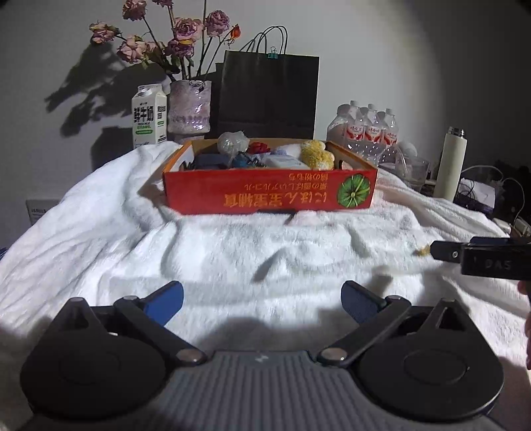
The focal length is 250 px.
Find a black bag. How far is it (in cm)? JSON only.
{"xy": [269, 96], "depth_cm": 57.7}
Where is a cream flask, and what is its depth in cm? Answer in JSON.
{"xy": [451, 164], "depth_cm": 47.9}
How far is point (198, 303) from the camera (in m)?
0.191
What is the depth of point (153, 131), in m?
0.542
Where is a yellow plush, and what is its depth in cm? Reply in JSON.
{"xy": [315, 154], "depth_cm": 45.1}
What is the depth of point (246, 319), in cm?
18.5
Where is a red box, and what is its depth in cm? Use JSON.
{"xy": [270, 191], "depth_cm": 34.9}
